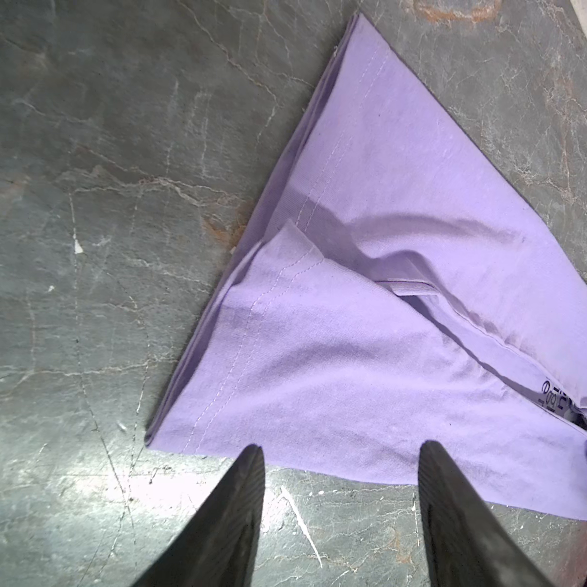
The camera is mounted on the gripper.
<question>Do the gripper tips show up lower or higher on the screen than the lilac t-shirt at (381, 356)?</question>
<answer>lower</answer>
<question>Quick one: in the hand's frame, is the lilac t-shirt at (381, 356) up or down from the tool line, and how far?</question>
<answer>down: 3.5 cm</answer>
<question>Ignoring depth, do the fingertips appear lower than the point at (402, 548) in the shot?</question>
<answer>no</answer>
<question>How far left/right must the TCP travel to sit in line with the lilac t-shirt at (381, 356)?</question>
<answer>right: 2.5 cm</answer>
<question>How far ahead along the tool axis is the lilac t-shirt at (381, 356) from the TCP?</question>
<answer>9.0 cm</answer>
